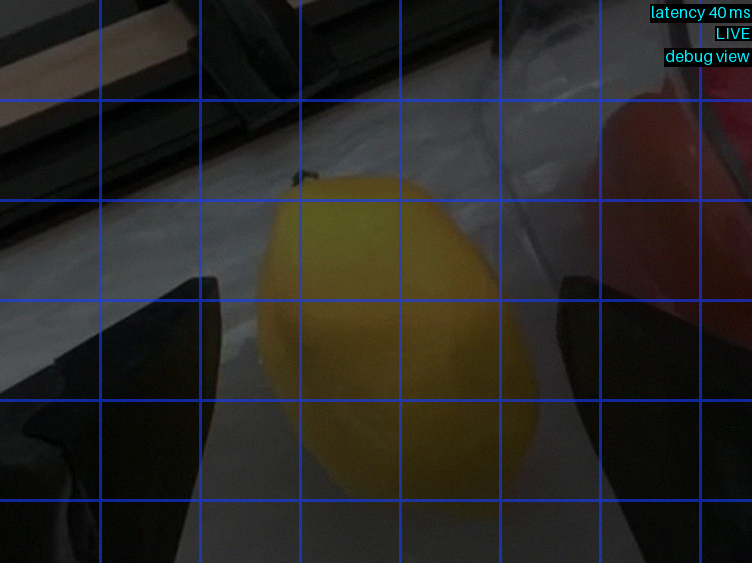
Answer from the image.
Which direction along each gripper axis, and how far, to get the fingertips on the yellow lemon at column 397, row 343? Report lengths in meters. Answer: 0.001 m right; 0.004 m down; 0.002 m back
